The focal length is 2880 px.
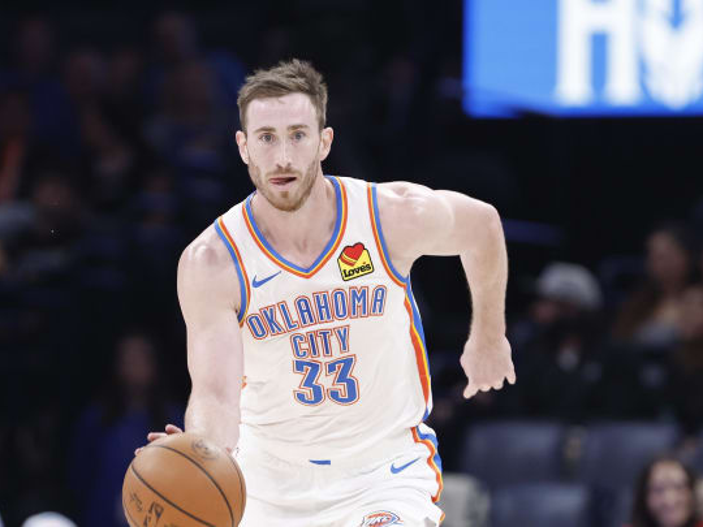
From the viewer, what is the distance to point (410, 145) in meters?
21.9

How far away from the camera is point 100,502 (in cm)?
1948

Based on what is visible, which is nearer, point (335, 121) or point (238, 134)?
point (238, 134)

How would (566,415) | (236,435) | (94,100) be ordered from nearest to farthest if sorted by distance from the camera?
(236,435) < (566,415) < (94,100)

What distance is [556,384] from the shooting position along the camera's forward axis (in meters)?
19.7

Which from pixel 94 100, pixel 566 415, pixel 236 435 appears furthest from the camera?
pixel 94 100

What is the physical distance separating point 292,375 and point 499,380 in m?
0.92

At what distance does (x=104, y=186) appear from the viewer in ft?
72.9

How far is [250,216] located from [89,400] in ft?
34.8

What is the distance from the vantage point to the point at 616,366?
1898 cm

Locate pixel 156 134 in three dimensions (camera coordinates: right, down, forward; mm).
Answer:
(-1532, -1015, 22652)

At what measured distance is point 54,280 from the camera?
70.1 ft

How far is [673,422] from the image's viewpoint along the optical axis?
62.1 ft

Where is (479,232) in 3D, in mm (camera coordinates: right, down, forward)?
(464, -113, 10422)

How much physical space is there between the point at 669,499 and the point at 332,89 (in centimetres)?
709

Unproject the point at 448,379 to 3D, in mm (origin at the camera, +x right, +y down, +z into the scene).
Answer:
(717, 856, 21294)

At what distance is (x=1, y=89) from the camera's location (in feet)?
78.0

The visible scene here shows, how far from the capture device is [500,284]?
10.6 metres

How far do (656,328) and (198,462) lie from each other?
11554 millimetres

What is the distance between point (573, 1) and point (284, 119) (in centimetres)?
1233

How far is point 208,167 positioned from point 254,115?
38.9 ft

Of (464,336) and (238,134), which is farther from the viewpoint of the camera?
(464,336)

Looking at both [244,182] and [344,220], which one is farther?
[244,182]
